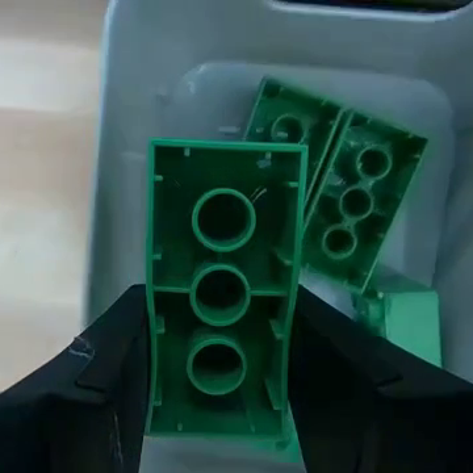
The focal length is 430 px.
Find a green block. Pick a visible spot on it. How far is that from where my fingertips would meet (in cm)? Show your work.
Where the fingertips would meet: pixel (222, 305), depth ≈ 10.9 cm
Green block: pixel (225, 185), depth ≈ 9.5 cm
Ahead = object depth − fingertip depth = 9.5 − 10.9 = -1.4 cm
Right of the fingertips ≈ -0.1 cm
Down from the fingertips ≈ -2.9 cm
Straight-line distance = √(ahead² + right² + down²) = √((-1.4)² + (-0.1)² + (-2.9)²) = 3.2 cm
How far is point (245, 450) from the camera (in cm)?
19.7
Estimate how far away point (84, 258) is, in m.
0.199
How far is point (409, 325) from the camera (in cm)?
15.8
